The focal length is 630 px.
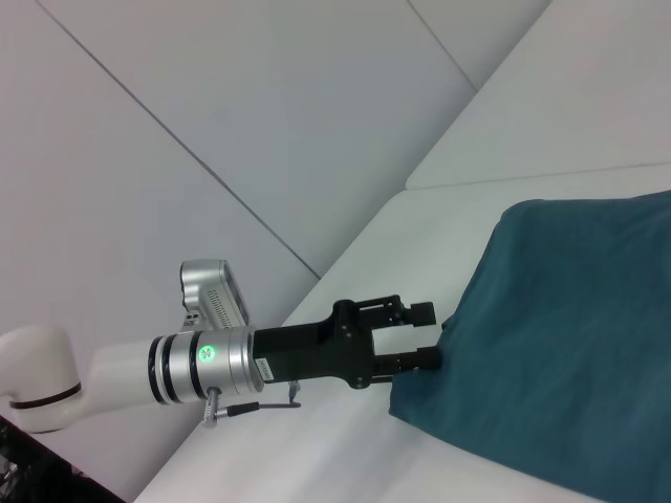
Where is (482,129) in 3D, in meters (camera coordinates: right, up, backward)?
(0.192, 0.170, -0.864)

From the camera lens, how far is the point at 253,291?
90.2cm

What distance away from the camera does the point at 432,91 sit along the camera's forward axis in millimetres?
974

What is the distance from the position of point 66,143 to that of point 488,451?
2.027 feet

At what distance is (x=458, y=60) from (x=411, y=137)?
14.2 centimetres

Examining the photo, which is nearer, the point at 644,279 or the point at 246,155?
the point at 644,279

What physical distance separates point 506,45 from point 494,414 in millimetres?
737

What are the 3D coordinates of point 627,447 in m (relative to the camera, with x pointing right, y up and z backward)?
(0.160, -0.108, -0.359)

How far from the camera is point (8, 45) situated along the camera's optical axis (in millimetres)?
736

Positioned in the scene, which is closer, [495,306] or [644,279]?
[644,279]

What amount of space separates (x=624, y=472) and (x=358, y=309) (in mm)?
209

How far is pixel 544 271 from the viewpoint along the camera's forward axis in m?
0.499

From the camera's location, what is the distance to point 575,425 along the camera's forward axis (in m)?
0.395

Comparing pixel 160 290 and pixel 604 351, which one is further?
pixel 160 290

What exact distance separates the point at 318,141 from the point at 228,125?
0.131m

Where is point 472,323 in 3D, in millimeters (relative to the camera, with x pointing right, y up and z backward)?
(110, -58, -535)

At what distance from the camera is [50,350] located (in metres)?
0.479

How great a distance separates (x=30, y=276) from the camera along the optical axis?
2.558 ft

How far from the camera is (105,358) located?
1.617ft

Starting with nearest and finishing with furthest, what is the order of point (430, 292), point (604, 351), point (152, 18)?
point (604, 351) < point (430, 292) < point (152, 18)

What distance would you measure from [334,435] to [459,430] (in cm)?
15.7

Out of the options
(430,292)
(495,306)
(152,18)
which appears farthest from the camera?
(152,18)

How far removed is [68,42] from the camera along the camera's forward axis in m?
0.766
